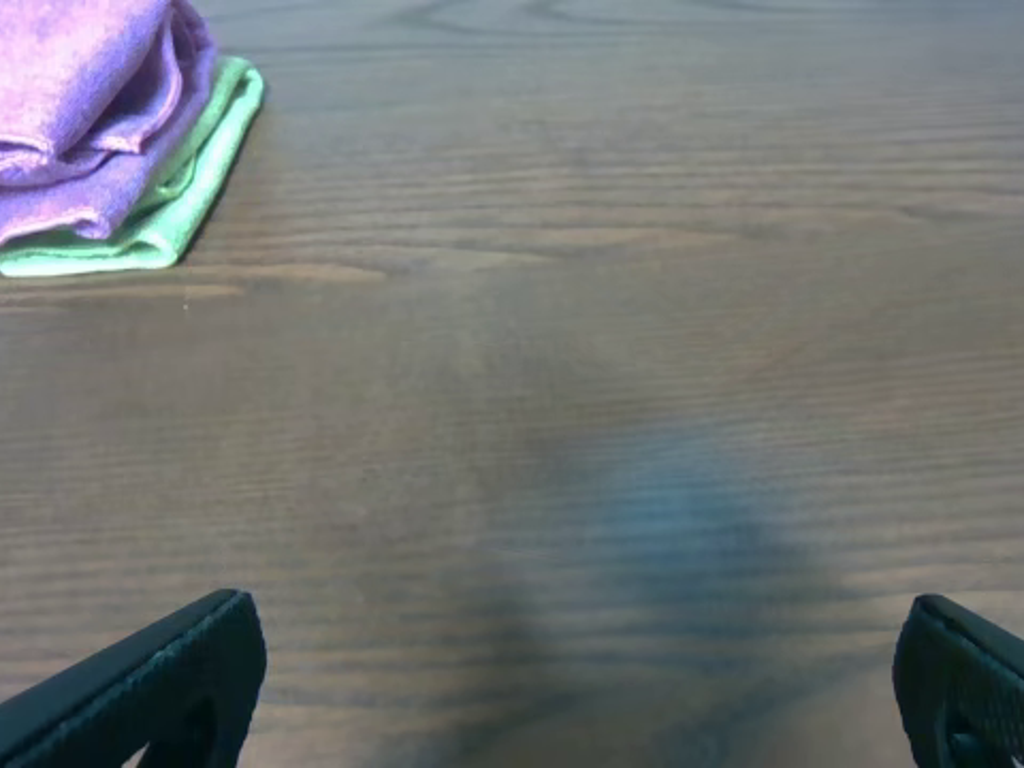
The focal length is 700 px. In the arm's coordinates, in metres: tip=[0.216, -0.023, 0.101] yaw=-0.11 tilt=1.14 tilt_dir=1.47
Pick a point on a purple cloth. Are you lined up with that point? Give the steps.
Purple cloth: pixel (43, 114)
Spot straight below the gripper: below the picture
Offset right in the picture ≈ -0.200 m
Offset up in the picture ≈ 0.206 m
Picture right, in the arm's axes = (cos(yaw), sin(yaw)) = (cos(-0.11), sin(-0.11)) = (0.994, -0.110)
Picture up, in the arm's axes = (-sin(yaw), cos(yaw)) = (0.110, 0.994)
Move = offset right × picture right + offset up × picture up = -0.200 × (0.994, -0.110) + 0.206 × (0.110, 0.994) = (-0.176, 0.227) m
New position = tip + move = (0.216, -0.023) + (-0.176, 0.227) = (0.040, 0.204) m
Length of the move = √((-0.176)² + 0.227²) = 0.287 m
Lined up (within 0.02 m)? 0.287 ≥ 0.02, so no
